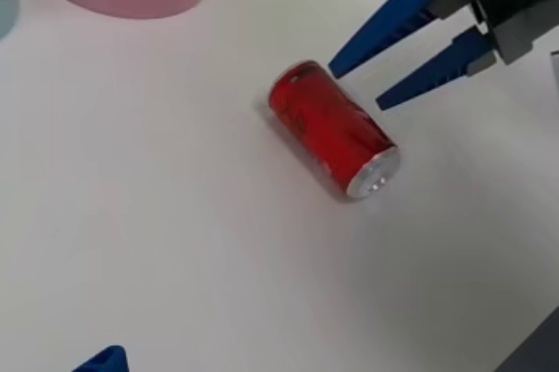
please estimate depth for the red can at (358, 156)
43.6 cm
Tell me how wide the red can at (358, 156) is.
5.0 cm
